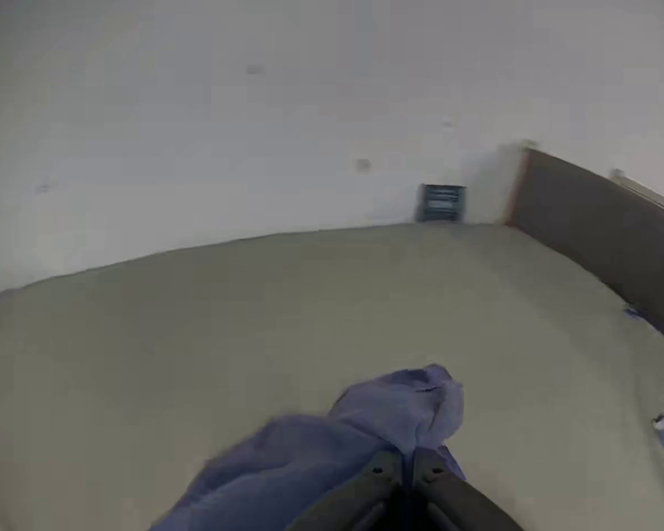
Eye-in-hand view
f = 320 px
Is the surface at <146, 385> nearer the camera than the surface at <511, 216> is? (Y/N) -> Y.
Judge whether the surface at <477, 213> lies more than 190 centimetres away from the camera. (Y/N) -> N.
Which is the more faraway one, the surface at <256, 268> or the surface at <337, 377>? -> The surface at <256, 268>.
